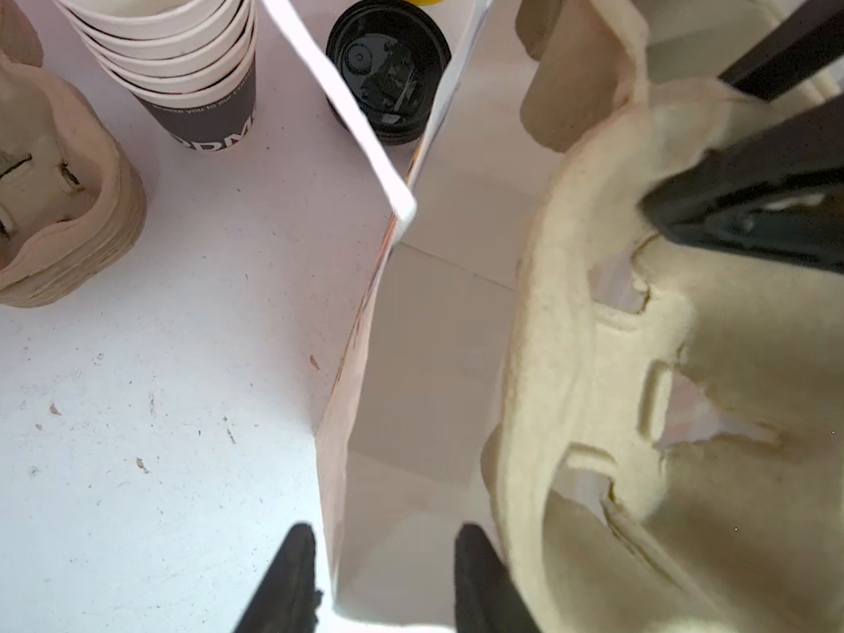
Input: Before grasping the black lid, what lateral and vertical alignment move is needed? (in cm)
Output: 0.5cm right / 4.0cm up.
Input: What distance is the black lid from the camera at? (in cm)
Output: ~37.7cm.
